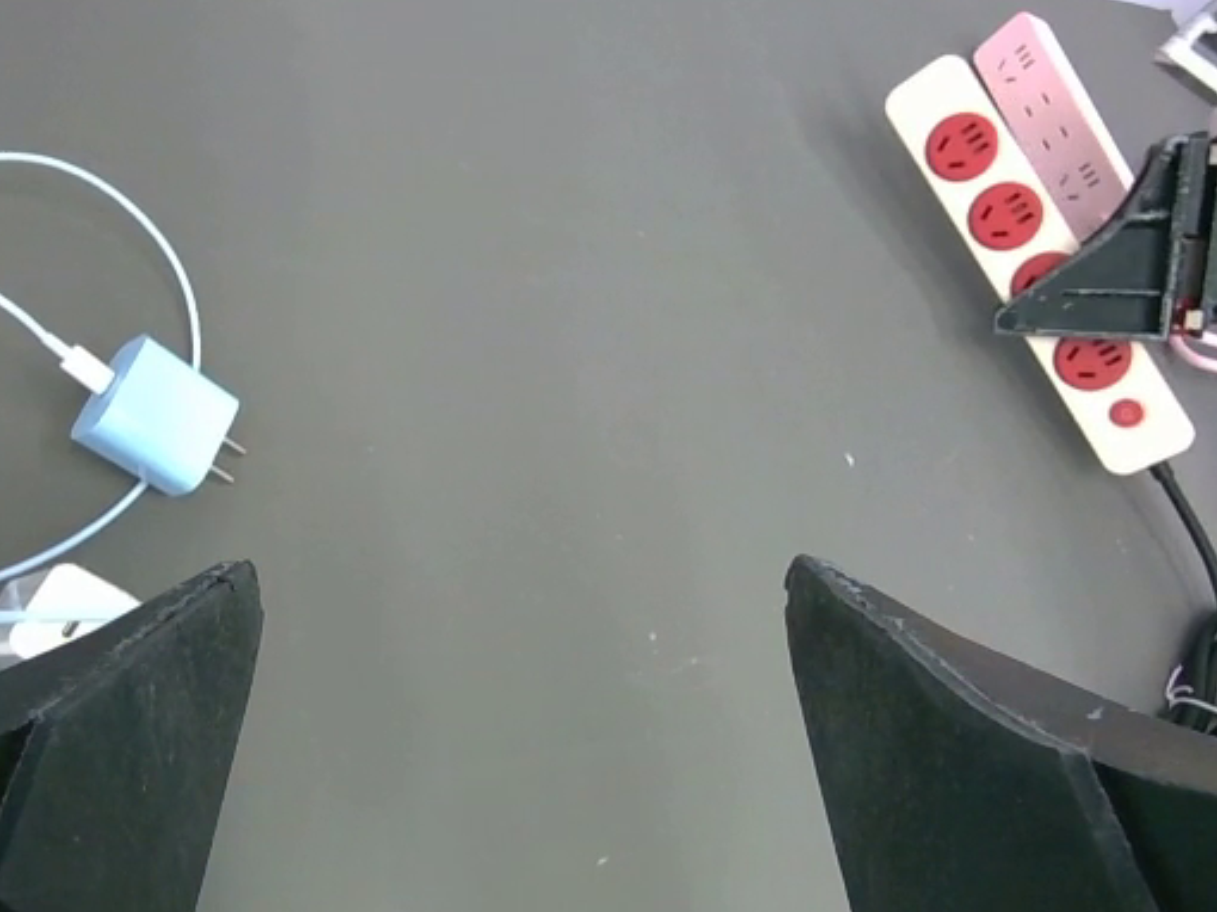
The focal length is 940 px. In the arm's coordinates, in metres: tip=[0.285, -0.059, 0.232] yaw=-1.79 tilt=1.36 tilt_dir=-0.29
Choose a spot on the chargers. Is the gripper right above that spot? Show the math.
Chargers: at (156, 418)
Where the gripper would land: (324, 778)
Gap right in the picture ≈ -0.075 m
Gap up in the picture ≈ 0.109 m
Picture right, in the arm's axes = (cos(yaw), sin(yaw)) = (cos(-1.79), sin(-1.79)) = (-0.217, -0.976)
Picture up, in the arm's axes = (-sin(yaw), cos(yaw)) = (0.976, -0.217)
Move = gap right · picture right + gap up · picture up = -0.075 · (-0.217, -0.976) + 0.109 · (0.976, -0.217) = (0.123, 0.050) m
Goal = tip + move = (0.285, -0.059) + (0.123, 0.050) = (0.408, -0.009) m
Distance to move = √(0.123² + 0.050²) = 0.133 m
Lined up (within 0.02 m)? 0.133 ≥ 0.02, so no
